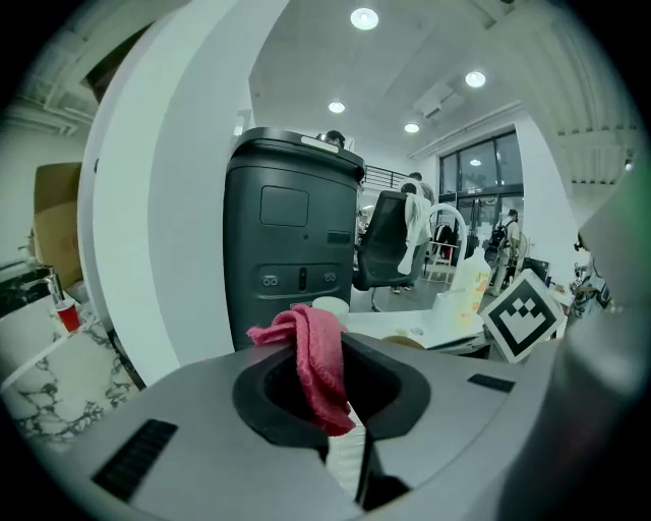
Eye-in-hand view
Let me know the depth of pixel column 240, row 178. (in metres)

About 0.428 m.

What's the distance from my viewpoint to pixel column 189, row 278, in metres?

Close to 0.254 m.

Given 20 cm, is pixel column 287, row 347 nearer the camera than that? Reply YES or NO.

YES

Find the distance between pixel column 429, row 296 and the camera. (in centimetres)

Approximately 219.3 cm.

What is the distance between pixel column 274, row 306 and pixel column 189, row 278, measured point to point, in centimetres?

Straight line: 32.4 cm.

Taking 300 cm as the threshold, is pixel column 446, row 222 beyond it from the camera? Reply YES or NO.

YES

